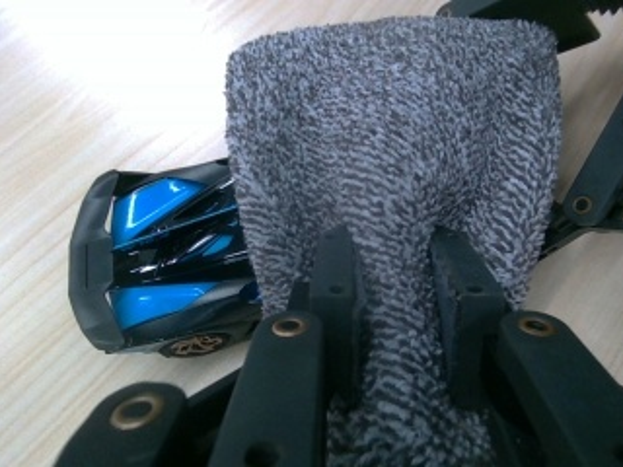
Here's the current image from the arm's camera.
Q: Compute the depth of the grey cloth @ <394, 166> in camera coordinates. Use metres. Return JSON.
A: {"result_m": 0.092}
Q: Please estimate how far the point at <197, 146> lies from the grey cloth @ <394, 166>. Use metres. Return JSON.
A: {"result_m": 0.136}
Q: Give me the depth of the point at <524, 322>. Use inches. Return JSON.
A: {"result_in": 2.7}
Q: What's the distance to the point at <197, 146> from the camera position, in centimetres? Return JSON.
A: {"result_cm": 20.5}
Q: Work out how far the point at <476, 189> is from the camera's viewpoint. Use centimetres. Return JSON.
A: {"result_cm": 9.4}
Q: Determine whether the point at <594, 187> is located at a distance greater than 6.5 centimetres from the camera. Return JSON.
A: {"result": true}
